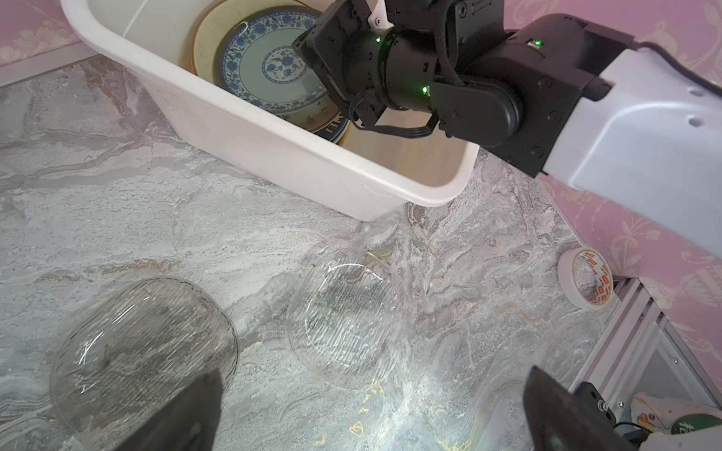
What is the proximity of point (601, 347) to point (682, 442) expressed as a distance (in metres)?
0.240

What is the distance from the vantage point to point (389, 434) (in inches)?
15.05

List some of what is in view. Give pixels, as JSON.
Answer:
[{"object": "clear glass plate", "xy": [345, 325]}, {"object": "smoky glass plate", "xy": [141, 350]}]

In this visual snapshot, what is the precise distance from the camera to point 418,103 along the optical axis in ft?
0.749

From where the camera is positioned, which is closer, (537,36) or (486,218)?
(537,36)

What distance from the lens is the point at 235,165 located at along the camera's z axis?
395 mm

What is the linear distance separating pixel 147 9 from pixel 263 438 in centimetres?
40.6

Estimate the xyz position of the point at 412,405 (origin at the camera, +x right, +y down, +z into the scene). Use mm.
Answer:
(65, 208, 397)

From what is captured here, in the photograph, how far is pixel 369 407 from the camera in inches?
15.06

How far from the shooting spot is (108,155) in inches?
14.17

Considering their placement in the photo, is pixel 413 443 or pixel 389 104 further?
pixel 413 443

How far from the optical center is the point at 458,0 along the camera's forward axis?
174 millimetres

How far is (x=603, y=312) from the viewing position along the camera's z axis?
0.512m

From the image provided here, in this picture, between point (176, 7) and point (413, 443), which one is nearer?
point (176, 7)

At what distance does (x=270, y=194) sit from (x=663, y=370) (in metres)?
0.693

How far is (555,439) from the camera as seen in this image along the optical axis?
0.265 ft

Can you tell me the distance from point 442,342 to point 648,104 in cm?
35.2

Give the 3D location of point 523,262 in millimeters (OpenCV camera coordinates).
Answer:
(257, 53, 489)
